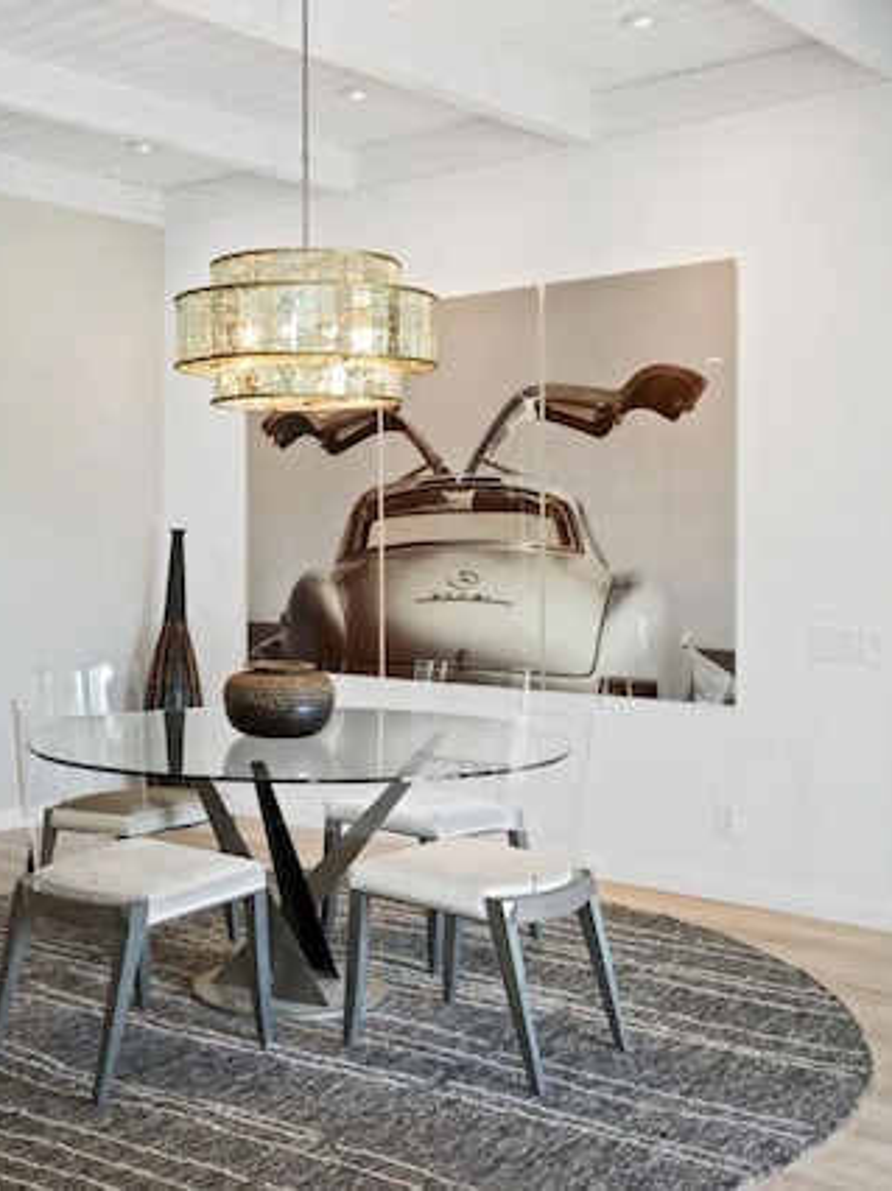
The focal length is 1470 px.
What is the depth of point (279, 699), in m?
4.047
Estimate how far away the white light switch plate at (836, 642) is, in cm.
495.9
